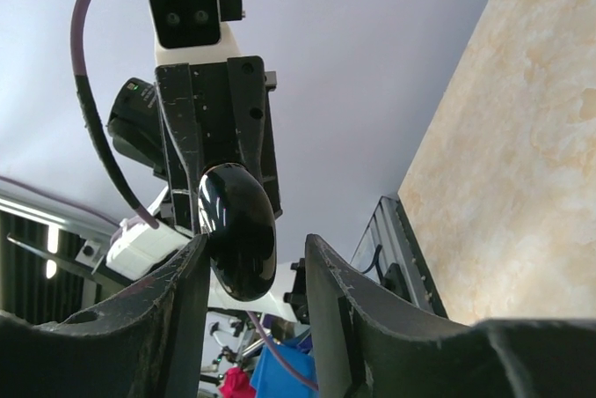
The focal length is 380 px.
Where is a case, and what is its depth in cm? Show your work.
Location: (237, 231)
Endpoints: (221, 164), (257, 298)
Size in pixels = sqrt((257 - 221)^2 + (298 - 164)^2) = 139 px
Real size ≈ 5.5 cm
Depth = focal length * real size / size in pixels = 380 * 5.5 / 139 = 15.0 cm
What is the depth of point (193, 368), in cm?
10.3
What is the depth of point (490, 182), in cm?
40.5
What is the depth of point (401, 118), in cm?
69.8
